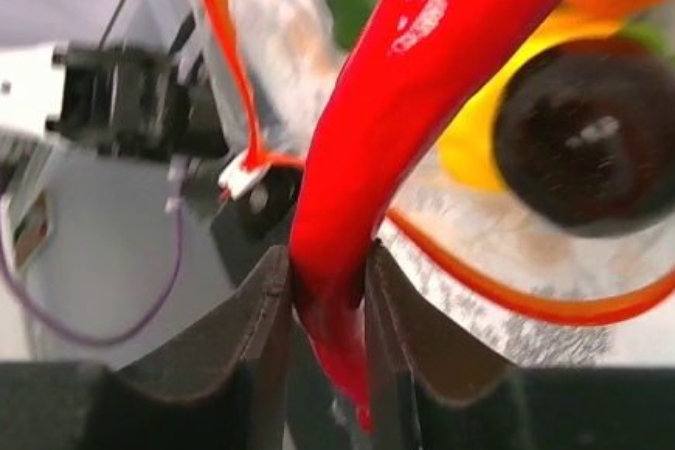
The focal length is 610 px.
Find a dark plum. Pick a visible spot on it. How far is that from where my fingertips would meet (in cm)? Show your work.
Where the fingertips would meet: pixel (329, 257), depth ≈ 14.9 cm
Dark plum: pixel (591, 126), depth ≈ 17.3 cm
Ahead = object depth - fingertip depth = 17.3 - 14.9 = 2.4 cm
Right of the fingertips ≈ 7.4 cm
Down from the fingertips ≈ -3.4 cm
Straight-line distance = sqrt(ahead^2 + right^2 + down^2) = sqrt(2.4^2 + 7.4^2 + (-3.4)^2) = 8.5 cm
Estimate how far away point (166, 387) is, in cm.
6.5
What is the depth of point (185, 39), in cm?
58.8
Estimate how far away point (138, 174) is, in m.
0.649
